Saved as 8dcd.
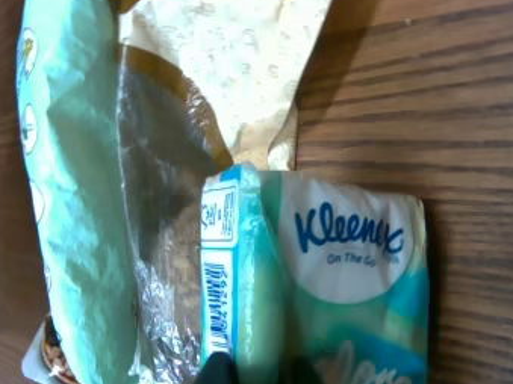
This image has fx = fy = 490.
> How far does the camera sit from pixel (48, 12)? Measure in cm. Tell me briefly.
Depth: 12.3 centimeters.
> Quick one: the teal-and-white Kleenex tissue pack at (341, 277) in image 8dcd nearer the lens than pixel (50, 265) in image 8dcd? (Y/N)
Y
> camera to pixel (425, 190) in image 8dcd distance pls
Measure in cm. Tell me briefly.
12.2 centimeters from the camera.
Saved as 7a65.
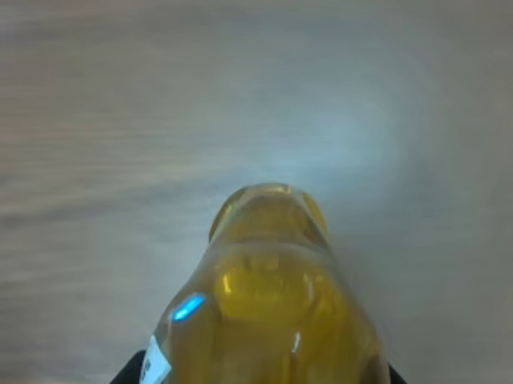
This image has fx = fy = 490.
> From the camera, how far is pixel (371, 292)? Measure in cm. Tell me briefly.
It's roughly 27.3 centimeters from the lens.
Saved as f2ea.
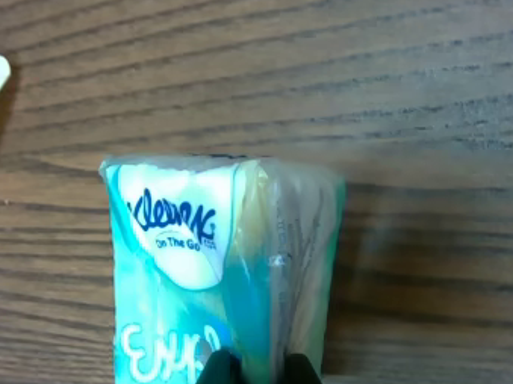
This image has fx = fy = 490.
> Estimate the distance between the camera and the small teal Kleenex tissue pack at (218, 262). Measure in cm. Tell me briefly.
9.2 centimeters, roughly.
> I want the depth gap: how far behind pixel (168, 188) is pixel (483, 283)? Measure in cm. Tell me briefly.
Roughly 2.1 centimeters.
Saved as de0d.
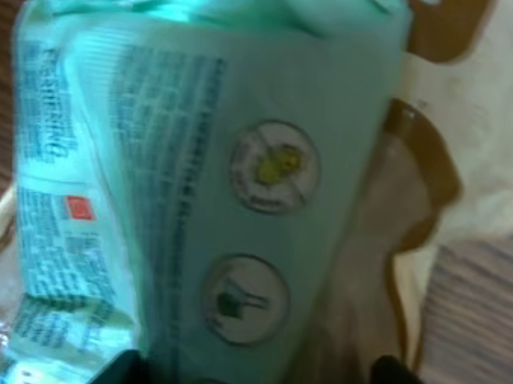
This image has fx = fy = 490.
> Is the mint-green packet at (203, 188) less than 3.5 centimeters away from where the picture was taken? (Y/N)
N
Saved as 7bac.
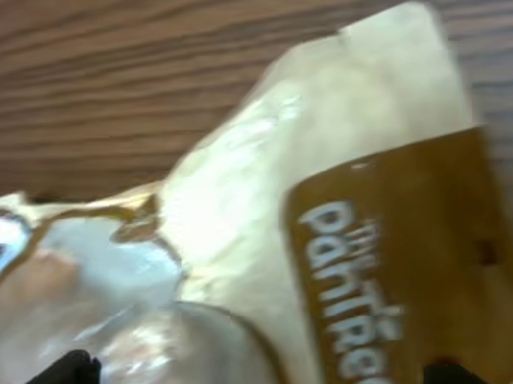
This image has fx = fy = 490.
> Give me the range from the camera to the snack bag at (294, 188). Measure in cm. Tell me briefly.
Roughly 14.0 centimeters.
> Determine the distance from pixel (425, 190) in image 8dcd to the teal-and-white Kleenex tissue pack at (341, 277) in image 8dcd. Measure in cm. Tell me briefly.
Best guess: 4.0 centimeters.
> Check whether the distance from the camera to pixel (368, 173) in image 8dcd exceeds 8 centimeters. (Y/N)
Y
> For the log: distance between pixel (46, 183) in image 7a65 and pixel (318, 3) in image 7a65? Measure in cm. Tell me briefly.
About 19.6 centimeters apart.
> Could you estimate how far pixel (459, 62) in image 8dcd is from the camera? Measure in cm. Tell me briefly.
I'd estimate 11.2 centimeters.
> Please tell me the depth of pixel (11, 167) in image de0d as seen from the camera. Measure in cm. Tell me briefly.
Around 14.7 centimeters.
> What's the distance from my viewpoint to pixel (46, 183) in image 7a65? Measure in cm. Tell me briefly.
Approximately 30.1 centimeters.
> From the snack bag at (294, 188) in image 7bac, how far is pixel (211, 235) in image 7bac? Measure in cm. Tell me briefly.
Best guess: 3.3 centimeters.
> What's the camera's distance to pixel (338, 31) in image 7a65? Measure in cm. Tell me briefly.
Depth: 28.8 centimeters.
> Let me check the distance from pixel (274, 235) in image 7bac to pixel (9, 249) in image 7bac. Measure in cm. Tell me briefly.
The distance is about 11.4 centimeters.
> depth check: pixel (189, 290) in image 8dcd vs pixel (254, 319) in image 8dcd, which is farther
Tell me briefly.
Pixel (189, 290) in image 8dcd is further.
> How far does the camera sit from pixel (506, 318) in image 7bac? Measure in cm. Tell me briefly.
Around 13.4 centimeters.
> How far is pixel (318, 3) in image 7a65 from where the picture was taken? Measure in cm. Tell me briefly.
Estimated at 29.1 centimeters.
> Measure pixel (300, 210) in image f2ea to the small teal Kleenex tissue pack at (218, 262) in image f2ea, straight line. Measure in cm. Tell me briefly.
I'd say 1.9 centimeters.
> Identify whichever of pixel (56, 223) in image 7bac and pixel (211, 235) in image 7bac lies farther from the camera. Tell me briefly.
Pixel (56, 223) in image 7bac, it's more distant.
